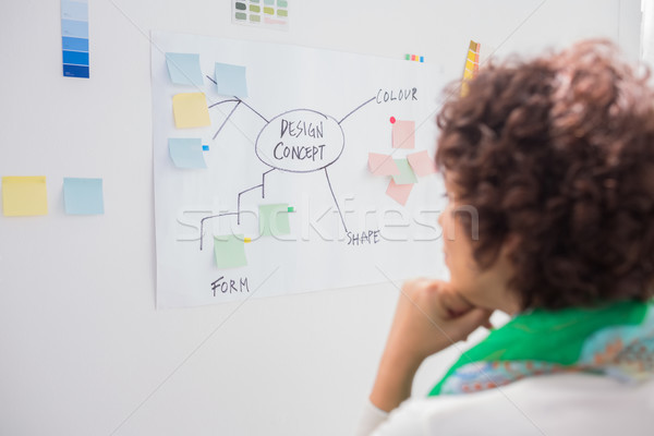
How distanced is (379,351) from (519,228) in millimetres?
1133

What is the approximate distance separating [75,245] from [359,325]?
806 millimetres

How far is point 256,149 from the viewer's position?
1.32m

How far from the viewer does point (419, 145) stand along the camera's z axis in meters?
1.59

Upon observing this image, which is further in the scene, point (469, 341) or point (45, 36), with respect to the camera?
point (469, 341)

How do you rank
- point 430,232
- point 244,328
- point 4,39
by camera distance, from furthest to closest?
point 430,232
point 244,328
point 4,39

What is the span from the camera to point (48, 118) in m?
1.09

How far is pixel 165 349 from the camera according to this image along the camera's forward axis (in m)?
1.25

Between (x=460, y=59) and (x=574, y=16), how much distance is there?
1.99 ft

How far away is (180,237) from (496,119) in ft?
2.89

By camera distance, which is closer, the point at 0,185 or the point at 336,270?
the point at 0,185

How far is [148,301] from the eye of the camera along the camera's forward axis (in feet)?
4.00

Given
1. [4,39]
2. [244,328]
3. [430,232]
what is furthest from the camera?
[430,232]

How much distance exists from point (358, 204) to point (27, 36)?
2.91ft

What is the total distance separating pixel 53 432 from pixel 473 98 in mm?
1127

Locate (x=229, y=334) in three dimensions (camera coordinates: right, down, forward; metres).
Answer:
(-0.25, 0.30, 1.33)

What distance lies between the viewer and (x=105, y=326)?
118 cm

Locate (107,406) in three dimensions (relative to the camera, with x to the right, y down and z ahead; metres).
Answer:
(-0.50, 0.43, 1.19)

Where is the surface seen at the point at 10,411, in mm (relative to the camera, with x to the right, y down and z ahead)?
(-668, 408, 1100)

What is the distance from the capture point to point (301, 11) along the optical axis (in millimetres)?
1364

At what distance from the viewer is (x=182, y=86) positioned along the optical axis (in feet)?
3.98

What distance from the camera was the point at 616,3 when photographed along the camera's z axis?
2031 millimetres
